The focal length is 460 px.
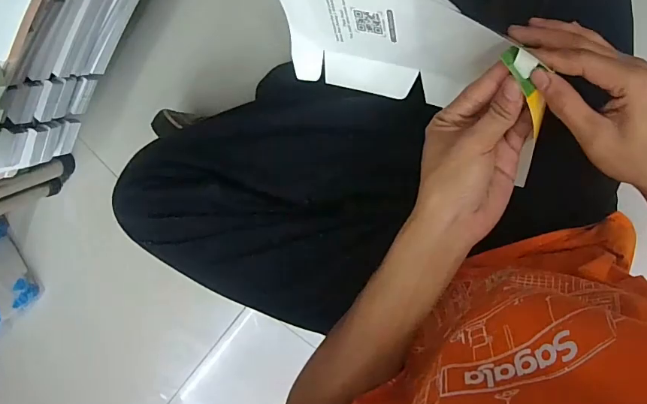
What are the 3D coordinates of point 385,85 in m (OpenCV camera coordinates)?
(0.063, -0.121, 0.464)

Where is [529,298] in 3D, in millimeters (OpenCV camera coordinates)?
(136, 66, 281)

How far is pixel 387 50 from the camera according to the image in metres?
0.44

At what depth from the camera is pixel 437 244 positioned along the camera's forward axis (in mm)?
314

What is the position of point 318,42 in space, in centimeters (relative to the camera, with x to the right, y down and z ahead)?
(-0.8, -16.9, 47.1)

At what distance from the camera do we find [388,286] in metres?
0.33

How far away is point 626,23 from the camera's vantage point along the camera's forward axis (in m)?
0.34

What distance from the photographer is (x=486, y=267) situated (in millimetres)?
410

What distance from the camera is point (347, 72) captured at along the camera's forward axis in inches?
18.81

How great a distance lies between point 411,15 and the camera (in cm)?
38.5

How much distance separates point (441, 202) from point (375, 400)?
16.5 centimetres

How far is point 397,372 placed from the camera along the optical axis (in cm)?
35.5

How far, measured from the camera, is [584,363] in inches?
8.36

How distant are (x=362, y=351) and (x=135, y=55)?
0.55 meters
